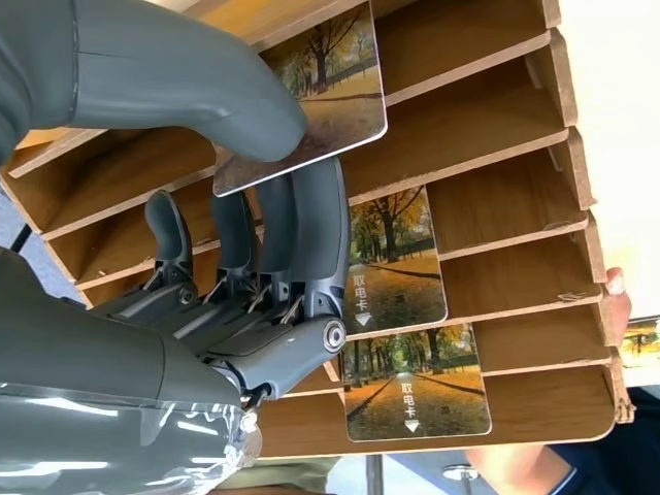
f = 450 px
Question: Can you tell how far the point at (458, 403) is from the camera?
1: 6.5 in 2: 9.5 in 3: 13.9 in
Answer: 1: 6.5 in

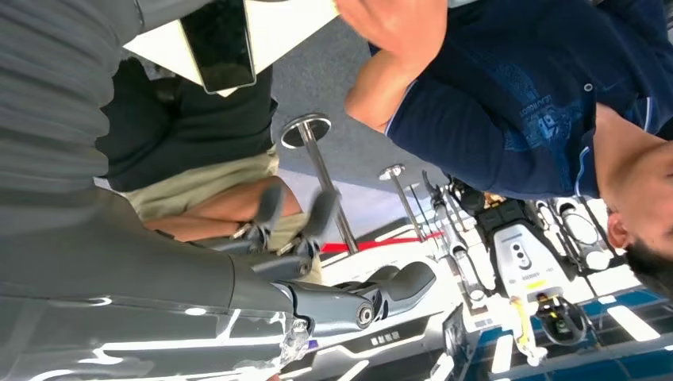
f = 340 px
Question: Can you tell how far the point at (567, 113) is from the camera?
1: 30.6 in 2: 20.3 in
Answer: 2: 20.3 in

